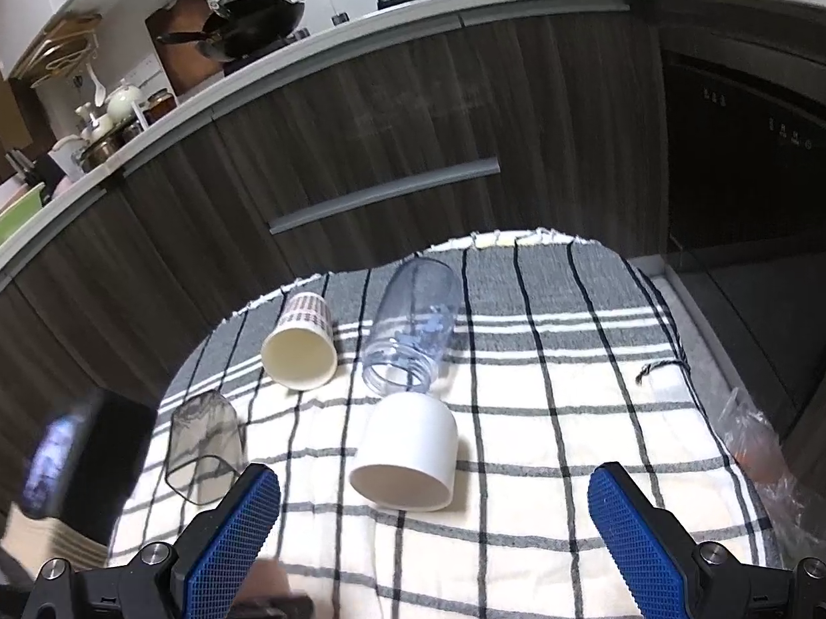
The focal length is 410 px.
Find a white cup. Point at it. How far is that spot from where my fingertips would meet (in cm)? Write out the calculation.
Where the fingertips would meet: pixel (436, 466), depth ≈ 12.9 cm
White cup: pixel (407, 454), depth ≈ 23.9 cm
Forward = object depth - fingertip depth = 23.9 - 12.9 = 11.0 cm
Right of the fingertips ≈ -1.7 cm
Down from the fingertips ≈ 2.3 cm
Straight-line distance = sqrt(forward^2 + right^2 + down^2) = sqrt(11.0^2 + (-1.7)^2 + 2.3^2) = 11.4 cm
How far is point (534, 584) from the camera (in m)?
0.216
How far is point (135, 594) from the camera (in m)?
0.054
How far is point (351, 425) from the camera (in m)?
0.352
